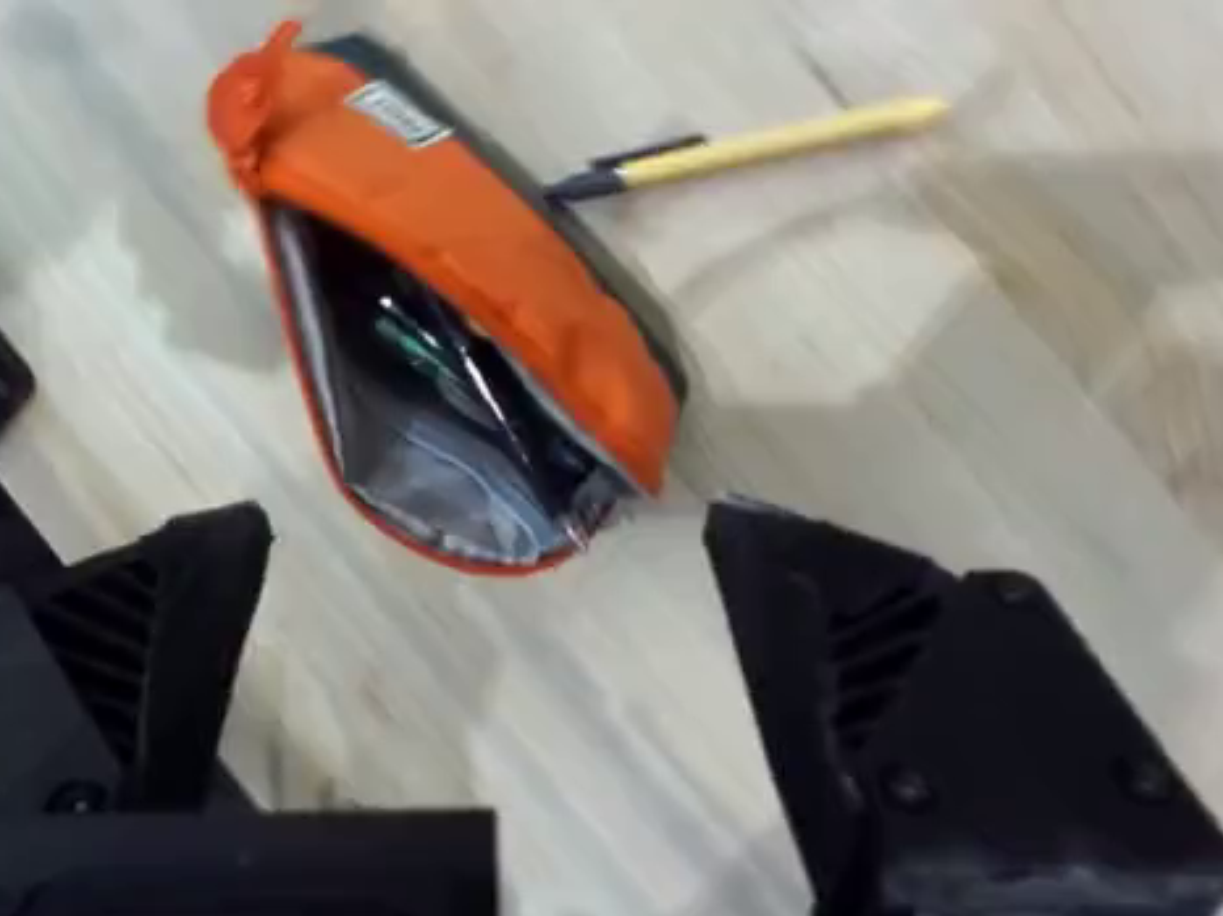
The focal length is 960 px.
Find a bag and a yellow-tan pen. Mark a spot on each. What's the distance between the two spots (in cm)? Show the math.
Bag: at (360, 182), depth ≈ 32.1 cm
Yellow-tan pen: at (898, 116), depth ≈ 32.9 cm
Gap across the image ≈ 18.5 cm
Depth gap = 32.9 − 32.1 = 0.8 cm
Distance = √(gap across the image² + depth gap²) = √(18.5² + 0.8²) = 18.5 cm
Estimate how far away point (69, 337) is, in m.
0.50
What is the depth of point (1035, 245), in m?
0.33
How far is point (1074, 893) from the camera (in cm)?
8.6
